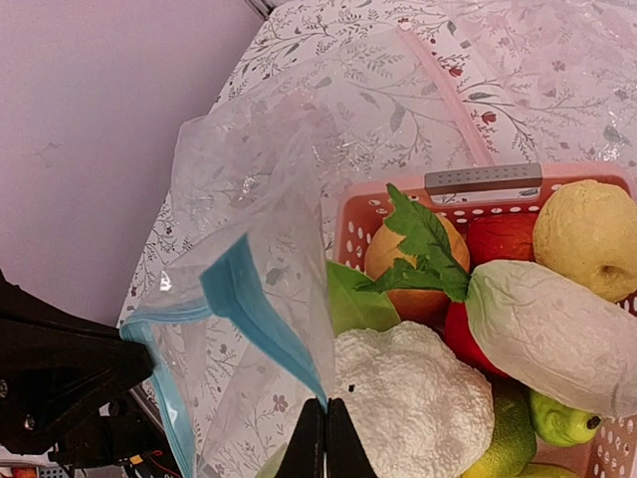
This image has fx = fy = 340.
1. Which lies at the greater depth: the spot at pixel (x=153, y=348) or the spot at pixel (x=534, y=411)?
the spot at pixel (x=534, y=411)
2. Next, the distance between the spot at pixel (x=353, y=248) and the spot at pixel (x=613, y=255). Give it in centimetres.
around 17.4 cm
3. By what amount is the spot at pixel (x=543, y=23) deeper than the spot at pixel (x=407, y=371)? Give it in centimetres.
around 13.6 cm
4. Check: the spot at pixel (x=253, y=464) nearer than 10 cm to camera? Yes or no?
no
5. Which of the spot at pixel (x=613, y=255) and the spot at pixel (x=353, y=248) is at the front, depth-wise?
the spot at pixel (x=613, y=255)
6. I'd like to know the distance between the spot at pixel (x=153, y=348) and the spot at pixel (x=543, y=23). Give it in centimetres.
around 46.5 cm
